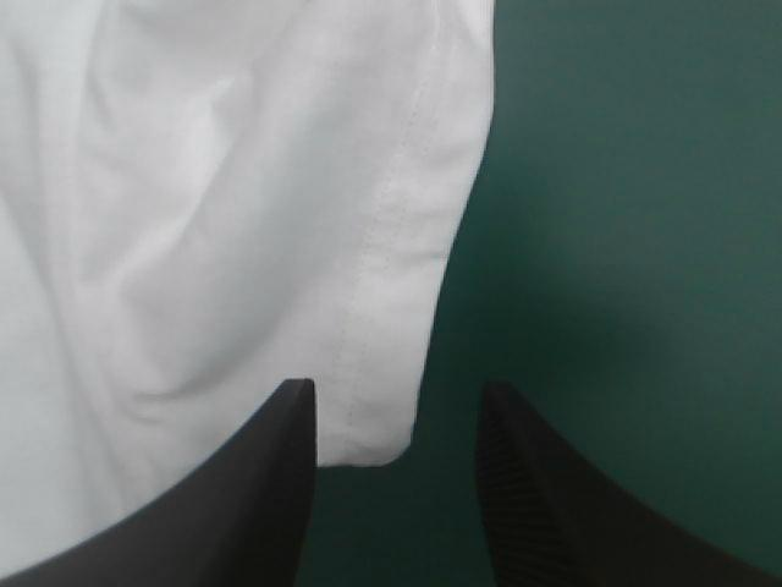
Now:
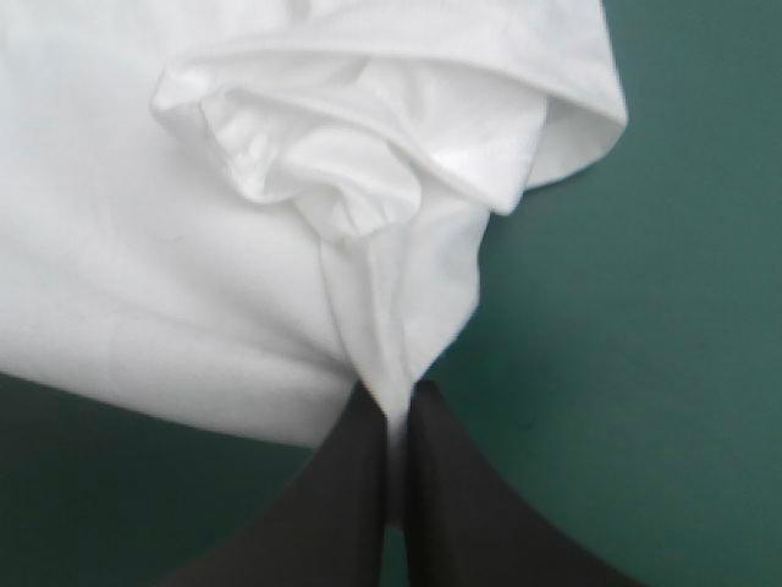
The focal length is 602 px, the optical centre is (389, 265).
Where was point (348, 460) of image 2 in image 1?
on the gripper
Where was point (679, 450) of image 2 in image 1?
out of view
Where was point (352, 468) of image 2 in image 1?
on the gripper
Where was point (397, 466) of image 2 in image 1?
on the gripper
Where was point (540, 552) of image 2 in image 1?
on the gripper
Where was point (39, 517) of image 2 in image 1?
out of view
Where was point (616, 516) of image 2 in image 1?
out of view
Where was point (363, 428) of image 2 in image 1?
on the gripper
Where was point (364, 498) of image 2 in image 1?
on the gripper
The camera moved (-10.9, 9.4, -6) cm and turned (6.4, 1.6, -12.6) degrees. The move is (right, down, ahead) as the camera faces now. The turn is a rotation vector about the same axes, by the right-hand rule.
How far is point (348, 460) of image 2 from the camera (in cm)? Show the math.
In image 1: it moves with the camera, so can't triangulate
Depth ≈ 8.7 cm
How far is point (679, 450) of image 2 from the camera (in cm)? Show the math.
In image 1: out of view, so can't triangulate
Depth ≈ 21.9 cm
